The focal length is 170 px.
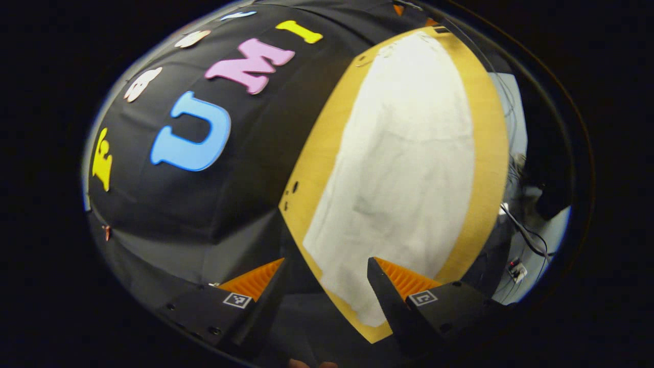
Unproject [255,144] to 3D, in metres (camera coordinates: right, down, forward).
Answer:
(-0.286, -0.208, 0.581)

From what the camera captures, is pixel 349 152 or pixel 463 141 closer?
pixel 463 141

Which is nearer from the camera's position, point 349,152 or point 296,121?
point 349,152

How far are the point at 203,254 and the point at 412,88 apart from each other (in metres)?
0.910

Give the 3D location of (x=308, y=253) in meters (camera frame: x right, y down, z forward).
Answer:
(-0.043, 0.167, 0.350)

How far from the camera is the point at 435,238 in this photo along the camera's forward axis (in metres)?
0.149

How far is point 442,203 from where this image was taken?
6.23 inches

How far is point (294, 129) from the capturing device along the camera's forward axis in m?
0.675

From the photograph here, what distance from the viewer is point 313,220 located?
396mm

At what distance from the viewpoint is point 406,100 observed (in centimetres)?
26.9

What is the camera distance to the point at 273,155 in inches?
25.73

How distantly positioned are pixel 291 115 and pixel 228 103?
0.286 meters

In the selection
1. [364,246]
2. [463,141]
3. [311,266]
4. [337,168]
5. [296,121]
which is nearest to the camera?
[463,141]

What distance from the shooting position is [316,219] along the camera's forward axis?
0.389m

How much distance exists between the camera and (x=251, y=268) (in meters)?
0.553

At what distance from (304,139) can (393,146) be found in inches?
22.08

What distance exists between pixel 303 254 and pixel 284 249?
360 millimetres

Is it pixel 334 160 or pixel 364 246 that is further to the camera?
pixel 334 160

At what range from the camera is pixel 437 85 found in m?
0.201

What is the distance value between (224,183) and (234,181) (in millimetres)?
44

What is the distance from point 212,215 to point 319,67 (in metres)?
0.938

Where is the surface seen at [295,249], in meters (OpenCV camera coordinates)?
(-0.149, 0.309, 0.691)

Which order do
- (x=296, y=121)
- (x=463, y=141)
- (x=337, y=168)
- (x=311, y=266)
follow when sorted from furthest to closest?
(x=296, y=121), (x=337, y=168), (x=311, y=266), (x=463, y=141)
